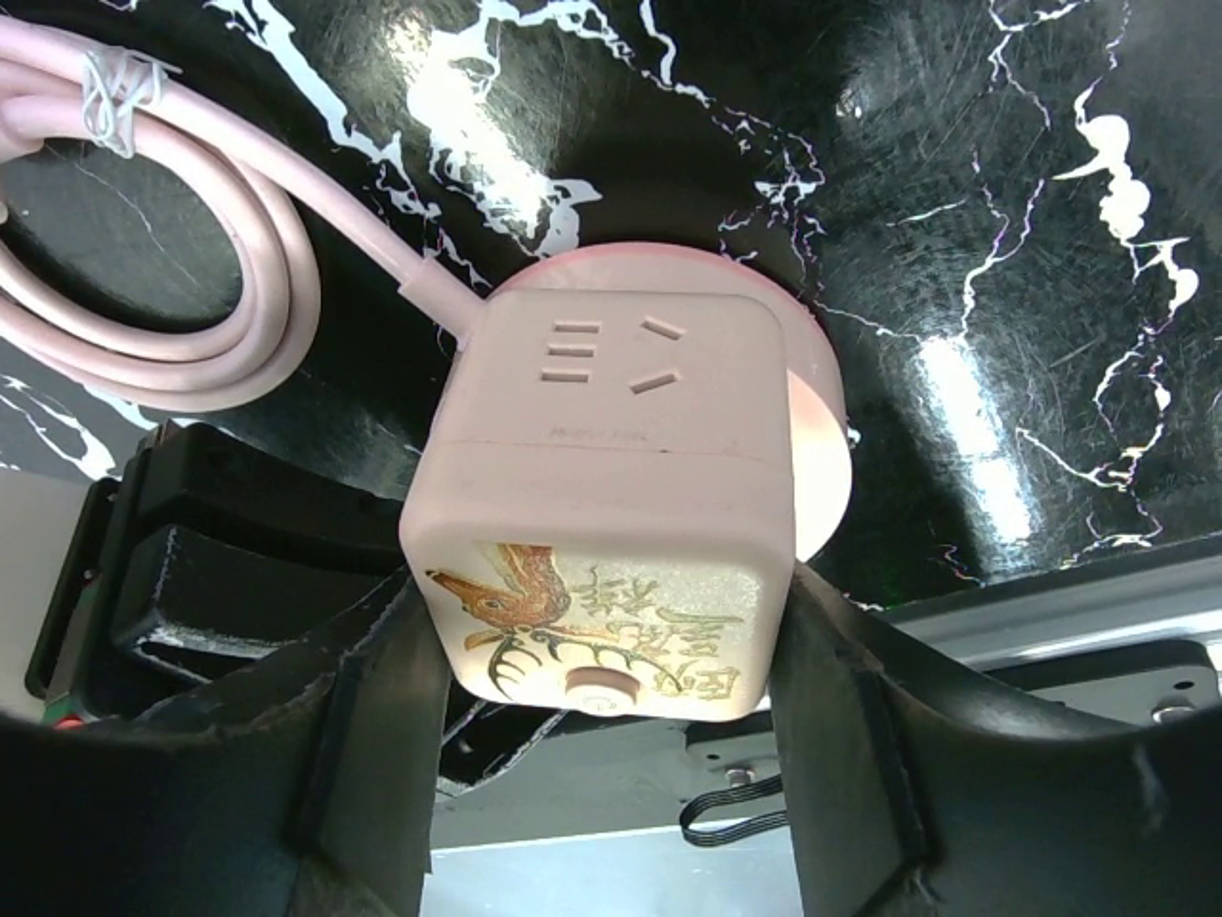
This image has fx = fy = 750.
> please estimate depth for the plug
(Unit: centimetres)
I'd estimate 10.5 centimeters.
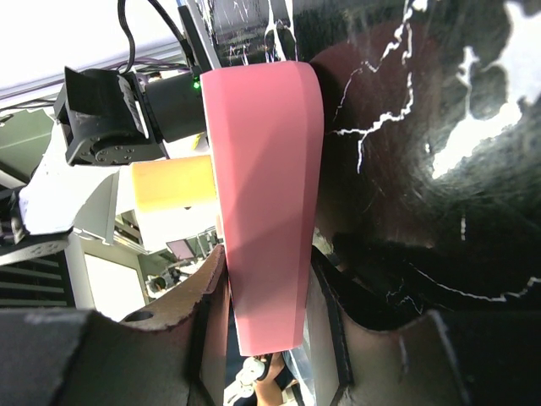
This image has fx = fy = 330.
> please estimate depth for the pink block
(Unit: centimetres)
I'd estimate 8.0 centimeters.
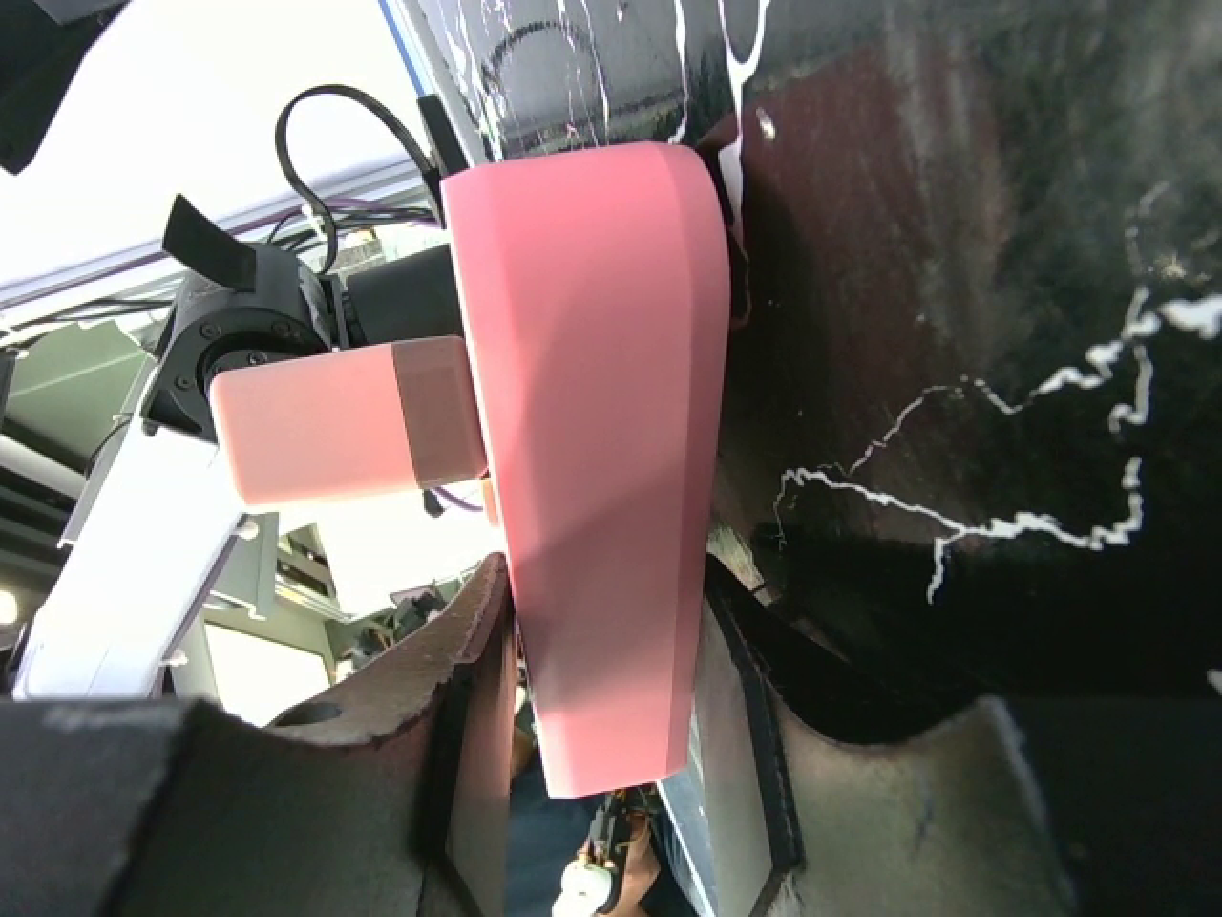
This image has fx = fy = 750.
> please estimate depth for the pink block at (592, 262)
(Unit: centimetres)
I'd estimate 7.9 centimeters.
